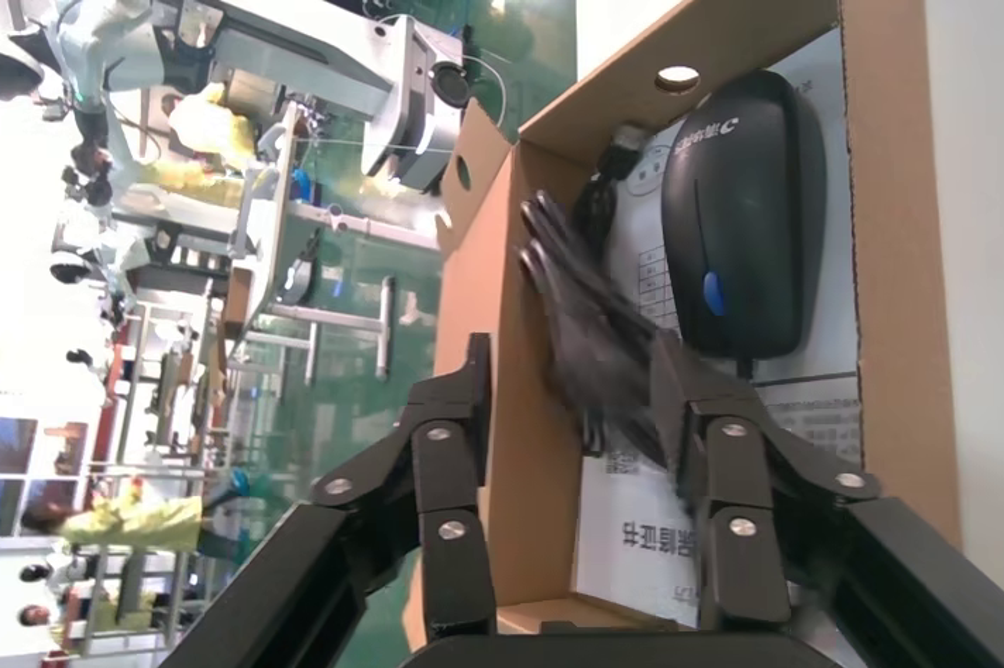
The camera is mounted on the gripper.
[request] To slide the box seen at 719,35 toward the centre of the photo, which side of it should I push, right or left?
[reply] right
[request] Gust hitting the black mouse on its outward-facing side: would it move left or right in the photo?
[reply] left
